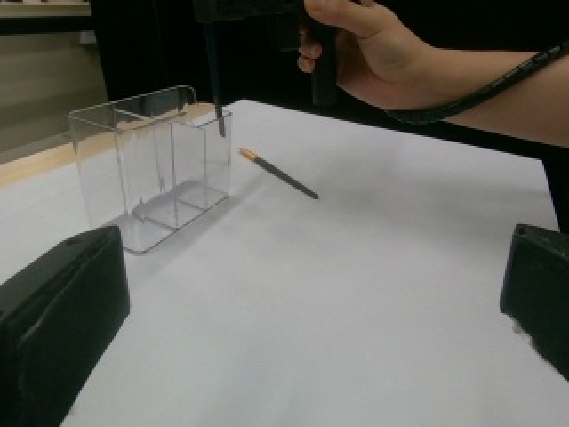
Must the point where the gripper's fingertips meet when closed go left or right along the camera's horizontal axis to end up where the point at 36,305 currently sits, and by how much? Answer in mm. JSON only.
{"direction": "left", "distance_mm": 47}

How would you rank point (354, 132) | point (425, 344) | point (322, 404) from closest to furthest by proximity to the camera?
1. point (322, 404)
2. point (425, 344)
3. point (354, 132)

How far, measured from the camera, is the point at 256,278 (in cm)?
28.9

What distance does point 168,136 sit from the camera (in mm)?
283

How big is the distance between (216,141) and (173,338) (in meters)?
0.176

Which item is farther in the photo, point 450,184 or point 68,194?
point 450,184

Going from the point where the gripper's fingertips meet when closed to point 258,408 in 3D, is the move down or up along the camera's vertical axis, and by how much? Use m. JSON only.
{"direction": "down", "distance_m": 0.094}

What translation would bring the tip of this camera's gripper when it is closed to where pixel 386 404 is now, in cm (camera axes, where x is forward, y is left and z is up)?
(9.5, -4.8, -9.6)

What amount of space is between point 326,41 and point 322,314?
23.6 centimetres

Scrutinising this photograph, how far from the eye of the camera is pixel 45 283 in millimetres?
63

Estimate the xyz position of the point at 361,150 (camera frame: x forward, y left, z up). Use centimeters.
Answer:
(53.6, -10.6, 8.7)

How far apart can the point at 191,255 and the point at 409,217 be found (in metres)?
0.216

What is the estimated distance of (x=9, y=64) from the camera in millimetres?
1322

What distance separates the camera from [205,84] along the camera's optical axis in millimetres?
1334

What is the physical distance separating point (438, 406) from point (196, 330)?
14.6 centimetres

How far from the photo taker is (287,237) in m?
0.339

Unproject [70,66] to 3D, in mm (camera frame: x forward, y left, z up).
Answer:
(1511, 856, 586)

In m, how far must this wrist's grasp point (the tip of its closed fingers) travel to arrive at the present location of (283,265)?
0.194

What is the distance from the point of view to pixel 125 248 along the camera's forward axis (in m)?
0.302

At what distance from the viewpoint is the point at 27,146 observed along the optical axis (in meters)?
1.468

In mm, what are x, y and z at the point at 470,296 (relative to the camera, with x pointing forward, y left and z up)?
(292, -139, -62)

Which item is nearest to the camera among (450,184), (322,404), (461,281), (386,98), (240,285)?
(322,404)

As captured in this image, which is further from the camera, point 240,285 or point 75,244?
point 240,285

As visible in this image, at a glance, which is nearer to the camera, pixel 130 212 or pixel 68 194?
pixel 130 212

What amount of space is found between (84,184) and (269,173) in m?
0.209

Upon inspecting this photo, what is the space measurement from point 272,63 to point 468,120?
87.9 cm

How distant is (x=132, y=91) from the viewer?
1.341 meters
